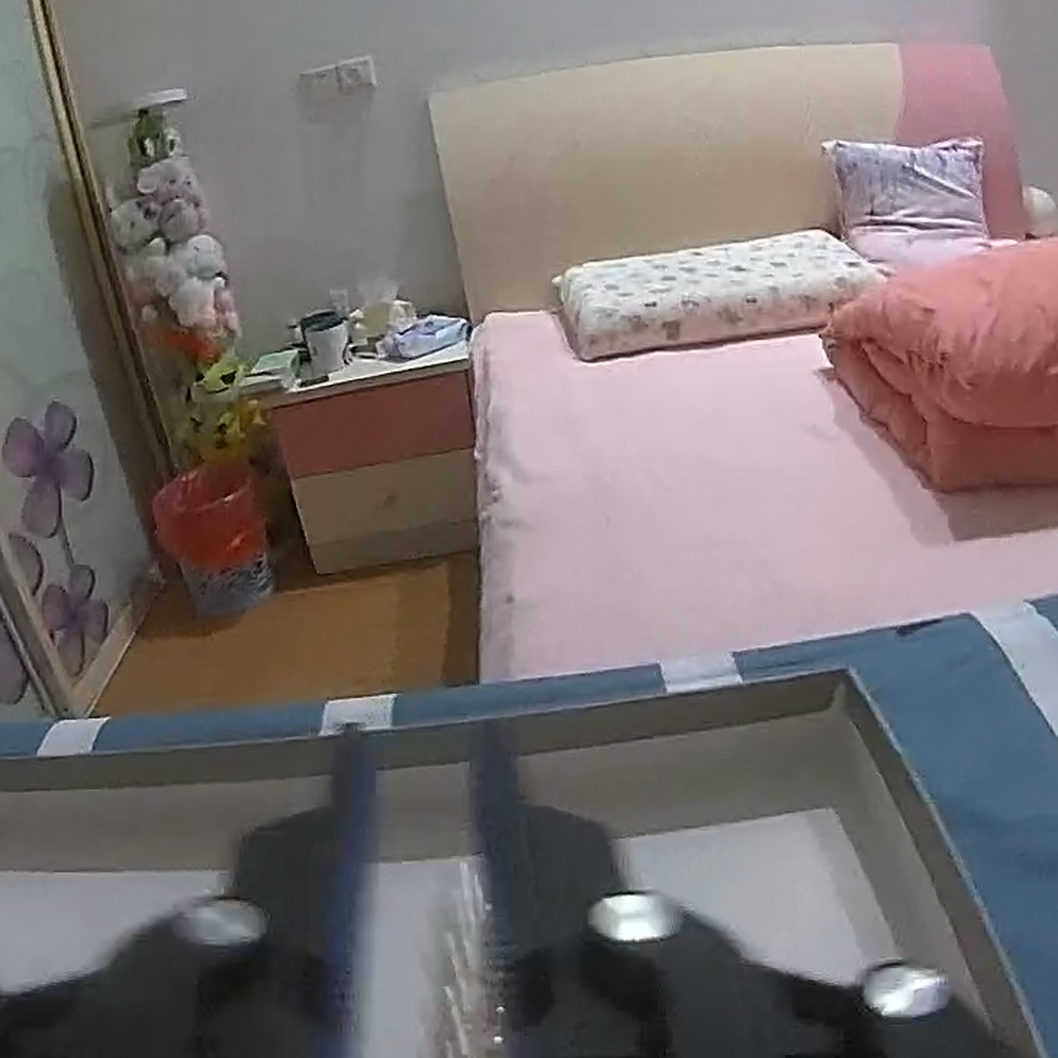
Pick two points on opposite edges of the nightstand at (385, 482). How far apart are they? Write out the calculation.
Real size: about 47.2 cm
Endpoints: (365, 360), (398, 560)
Size in the image = sqrt((398 - 365)^2 + (560 - 360)^2) = 203 px
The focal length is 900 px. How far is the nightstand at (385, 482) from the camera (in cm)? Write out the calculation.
Distance from the camera = focal length * real size / size in the image = 900 * 47.2 / 203 = 209.3 cm
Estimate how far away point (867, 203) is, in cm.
180.4
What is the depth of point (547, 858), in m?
0.090
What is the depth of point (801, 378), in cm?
142.7
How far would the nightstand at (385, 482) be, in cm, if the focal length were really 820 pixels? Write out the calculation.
Distance from the camera = focal length * real size / size in the image = 820 * 47.2 / 203 = 190.7 cm
